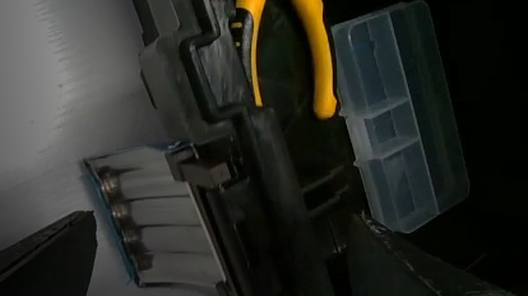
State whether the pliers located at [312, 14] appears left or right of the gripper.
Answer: Right.
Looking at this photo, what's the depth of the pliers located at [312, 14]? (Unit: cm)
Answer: 26 centimetres.
